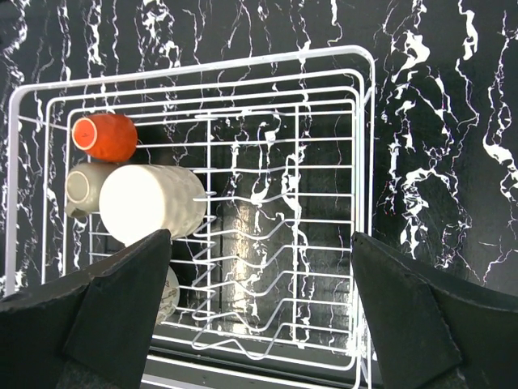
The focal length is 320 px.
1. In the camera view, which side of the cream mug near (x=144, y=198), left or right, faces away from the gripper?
left
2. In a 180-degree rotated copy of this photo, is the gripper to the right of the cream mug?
no
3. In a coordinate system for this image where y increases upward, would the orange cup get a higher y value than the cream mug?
yes
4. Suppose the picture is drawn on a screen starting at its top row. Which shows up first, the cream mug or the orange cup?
the orange cup
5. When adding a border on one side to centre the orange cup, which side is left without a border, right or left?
right
